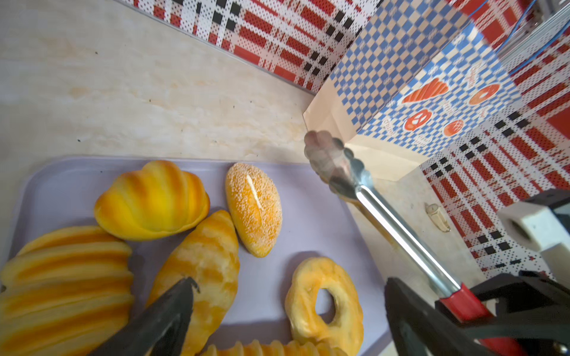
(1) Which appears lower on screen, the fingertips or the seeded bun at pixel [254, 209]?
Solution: the fingertips
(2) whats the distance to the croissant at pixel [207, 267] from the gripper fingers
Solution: 10.1 cm
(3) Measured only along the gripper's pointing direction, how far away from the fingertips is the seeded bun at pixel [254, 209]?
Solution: 11.4 cm
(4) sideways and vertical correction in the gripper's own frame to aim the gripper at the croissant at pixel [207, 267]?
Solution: left 6.7 cm and down 5.1 cm
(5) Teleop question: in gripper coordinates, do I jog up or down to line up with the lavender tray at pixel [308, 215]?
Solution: down
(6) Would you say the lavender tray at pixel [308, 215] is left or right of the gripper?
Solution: right
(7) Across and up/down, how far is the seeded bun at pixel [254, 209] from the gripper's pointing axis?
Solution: left 3.5 cm and down 3.8 cm
